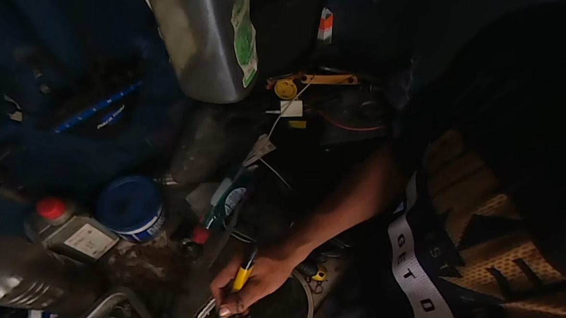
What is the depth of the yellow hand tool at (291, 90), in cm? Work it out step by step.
Opposite edges: (273, 91), (355, 75)
Physical size parallel to the image plane ≈ 19.5 cm
Size in the image = √((355 − 273)² + (91 − 75)²) = 84 px
Focal length ≈ 300 px
Distance from the camera = focal length × physical size / size in the image = 300 × 19.5 / 84 = 69.6 cm
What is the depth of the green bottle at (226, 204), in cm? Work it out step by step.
Opposite edges: (246, 167), (195, 241)
Physical size parallel to the image plane ≈ 17.5 cm
Size in the image = √((246 − 195)² + (241 − 167)²) = 90 px
Distance from the camera = focal length × physical size / size in the image = 300 × 17.5 / 90 = 58.3 cm
